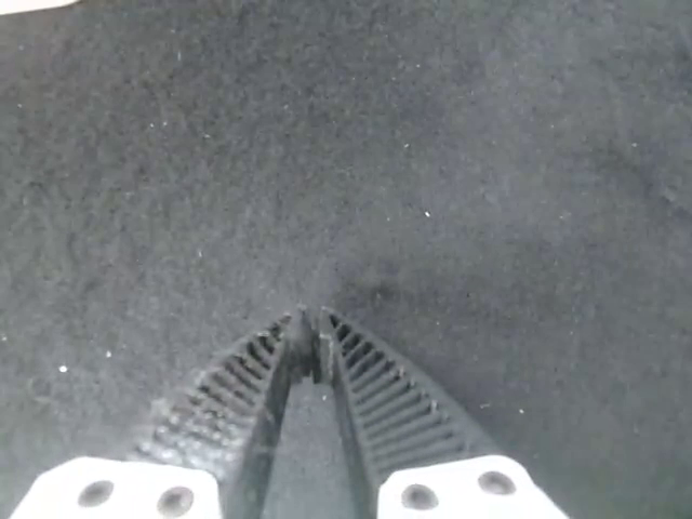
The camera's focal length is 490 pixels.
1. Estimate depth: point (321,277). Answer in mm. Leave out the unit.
136
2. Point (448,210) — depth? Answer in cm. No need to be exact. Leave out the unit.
14
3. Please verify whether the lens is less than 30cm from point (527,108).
Yep.
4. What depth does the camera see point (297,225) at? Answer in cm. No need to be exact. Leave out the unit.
14
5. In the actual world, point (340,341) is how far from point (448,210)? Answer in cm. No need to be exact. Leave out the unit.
5
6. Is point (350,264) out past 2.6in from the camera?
Yep.
